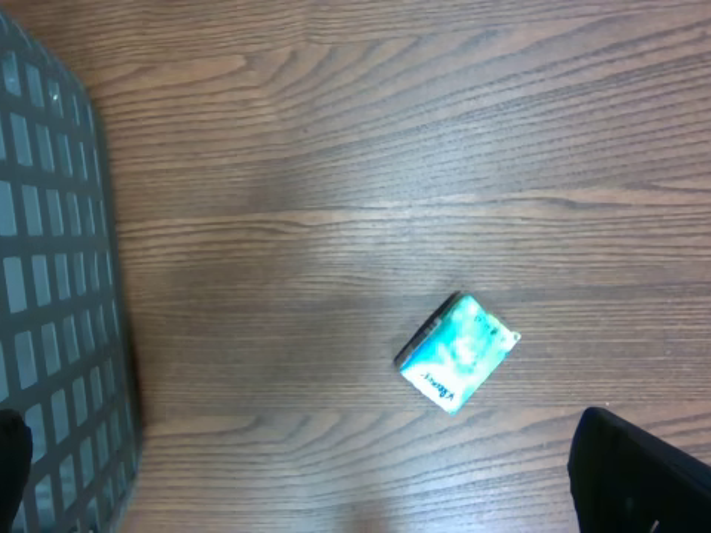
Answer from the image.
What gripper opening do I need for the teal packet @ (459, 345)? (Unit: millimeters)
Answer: 71 mm.
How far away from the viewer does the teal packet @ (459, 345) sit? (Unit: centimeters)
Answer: 33.5 cm.
